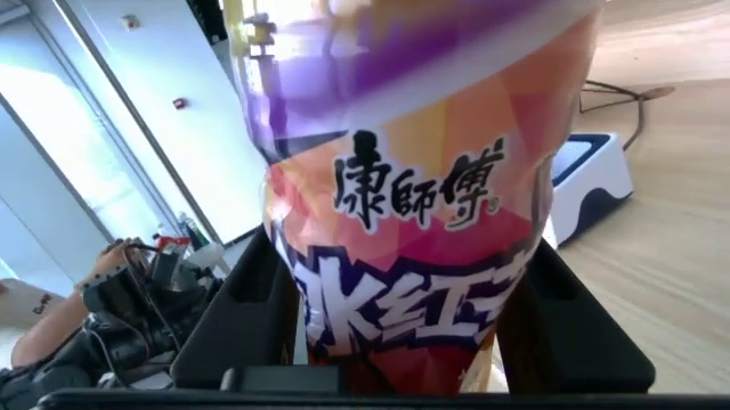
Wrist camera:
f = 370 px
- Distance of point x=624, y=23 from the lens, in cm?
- 59.1 cm
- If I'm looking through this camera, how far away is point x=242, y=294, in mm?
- 85 mm
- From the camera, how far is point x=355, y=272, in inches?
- 2.7 in
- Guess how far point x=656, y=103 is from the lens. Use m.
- 0.538 m
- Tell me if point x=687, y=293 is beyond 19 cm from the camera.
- Yes
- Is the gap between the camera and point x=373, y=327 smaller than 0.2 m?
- Yes
